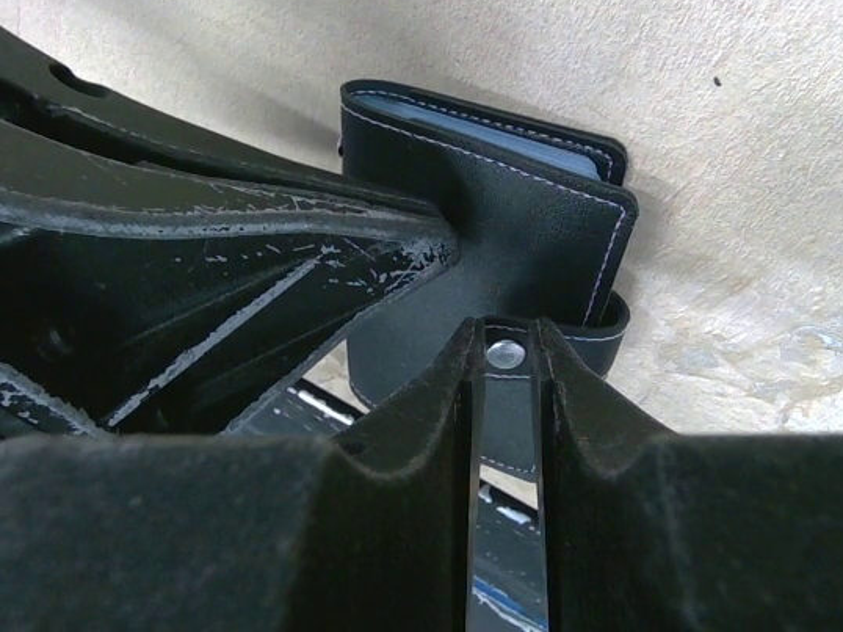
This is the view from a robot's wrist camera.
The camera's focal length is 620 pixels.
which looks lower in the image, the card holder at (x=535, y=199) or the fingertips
The fingertips
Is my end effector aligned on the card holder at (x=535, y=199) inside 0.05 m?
Yes
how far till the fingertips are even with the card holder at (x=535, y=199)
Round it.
0.02 m
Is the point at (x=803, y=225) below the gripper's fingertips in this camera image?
No
